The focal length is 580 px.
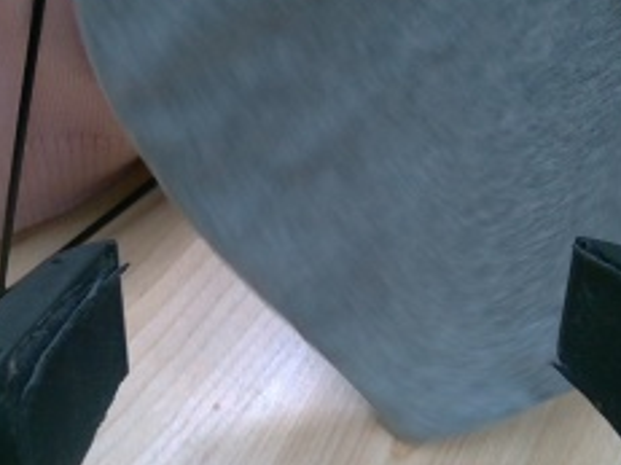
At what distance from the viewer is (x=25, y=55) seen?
18.4 centimetres

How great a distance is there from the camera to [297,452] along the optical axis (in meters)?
0.207

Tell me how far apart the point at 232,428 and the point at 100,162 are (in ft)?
0.408

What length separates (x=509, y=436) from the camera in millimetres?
220

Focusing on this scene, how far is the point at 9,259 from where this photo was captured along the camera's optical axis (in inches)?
9.48

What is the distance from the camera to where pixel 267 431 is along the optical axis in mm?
210

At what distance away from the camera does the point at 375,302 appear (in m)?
0.188

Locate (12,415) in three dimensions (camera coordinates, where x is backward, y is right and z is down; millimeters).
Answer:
(-60, -32, 20)

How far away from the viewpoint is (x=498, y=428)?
222mm

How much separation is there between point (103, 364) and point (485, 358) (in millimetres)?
152

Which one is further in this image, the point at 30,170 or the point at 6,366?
the point at 30,170

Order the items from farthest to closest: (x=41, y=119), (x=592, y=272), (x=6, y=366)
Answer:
(x=41, y=119) → (x=592, y=272) → (x=6, y=366)

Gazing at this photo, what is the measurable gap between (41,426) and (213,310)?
17.2 cm

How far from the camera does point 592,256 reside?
8.7cm

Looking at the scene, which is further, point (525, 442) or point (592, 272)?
point (525, 442)

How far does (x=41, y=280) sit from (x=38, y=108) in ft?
0.488

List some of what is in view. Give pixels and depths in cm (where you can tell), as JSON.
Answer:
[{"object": "grey hat", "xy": [436, 143]}, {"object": "wooden table", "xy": [248, 455], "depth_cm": 20.4}]

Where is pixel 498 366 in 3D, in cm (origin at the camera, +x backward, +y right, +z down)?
(-20.8, 6.6, 4.7)
